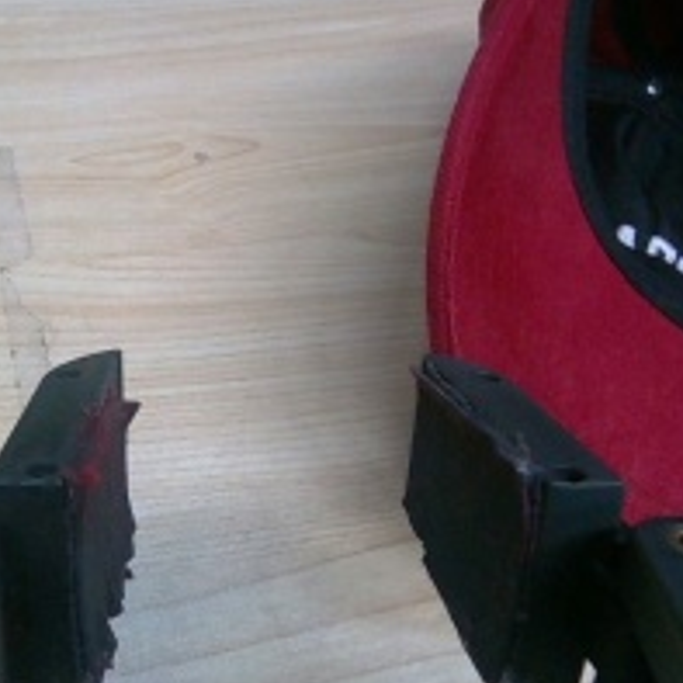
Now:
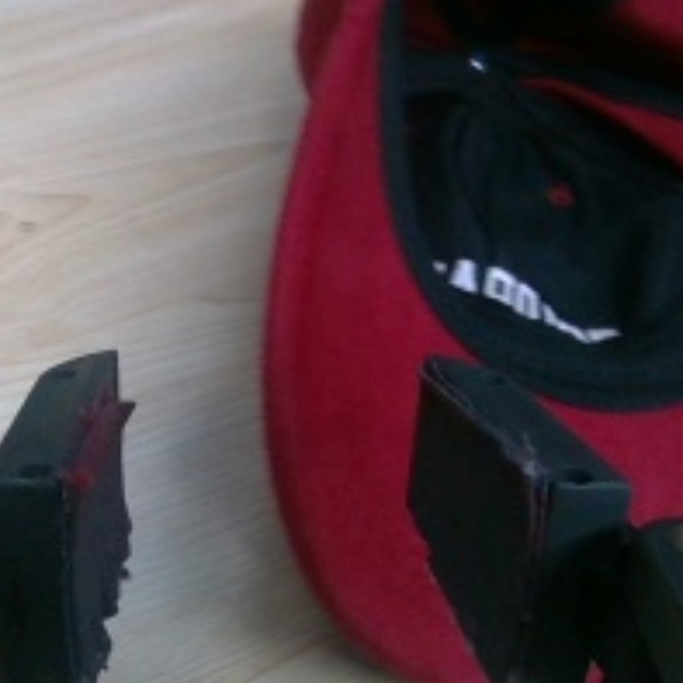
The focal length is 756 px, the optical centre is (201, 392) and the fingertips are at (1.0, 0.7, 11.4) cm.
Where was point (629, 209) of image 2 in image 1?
out of view
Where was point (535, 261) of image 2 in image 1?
out of view
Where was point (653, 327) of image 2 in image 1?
out of view
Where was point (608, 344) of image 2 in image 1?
out of view
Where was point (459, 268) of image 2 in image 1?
[624, 231]
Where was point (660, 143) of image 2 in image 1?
out of view
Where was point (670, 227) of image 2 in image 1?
out of view
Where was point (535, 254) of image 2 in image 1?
out of view
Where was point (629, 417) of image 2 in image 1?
out of view
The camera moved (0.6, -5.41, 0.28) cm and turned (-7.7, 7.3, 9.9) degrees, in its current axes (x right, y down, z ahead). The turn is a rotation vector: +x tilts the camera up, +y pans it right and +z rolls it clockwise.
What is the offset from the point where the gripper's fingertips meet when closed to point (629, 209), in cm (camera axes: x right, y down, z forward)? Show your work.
Same point in image 1: out of view, so can't triangulate
Estimated depth ~ 23.8 cm
Right of the camera = (x - centre x) * depth / focal length = (629 - 201) * 23.8 / 756 = 13.5 cm
Down from the camera = (y - centre y) * depth / focal length = (209 - 392) * 23.8 / 756 = -5.8 cm
From the fingertips = (right, down, depth) - fingertips = (13.5, -5.8, 23.8) - (1.0, 0.7, 11.4) = (12.5, -6.5, 12.4) cm
Between the fingers? no
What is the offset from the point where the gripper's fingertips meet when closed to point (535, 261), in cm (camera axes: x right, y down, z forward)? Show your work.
Same point in image 1: out of view, so can't triangulate
Estimated depth ~ 22.2 cm
Right of the camera = (x - centre x) * depth / focal length = (535 - 201) * 22.2 / 756 = 9.8 cm
Down from the camera = (y - centre y) * depth / focal length = (261 - 392) * 22.2 / 756 = -3.8 cm
From the fingertips = (right, down, depth) - fingertips = (9.8, -3.8, 22.2) - (1.0, 0.7, 11.4) = (8.8, -4.5, 10.8) cm
Between the fingers? no
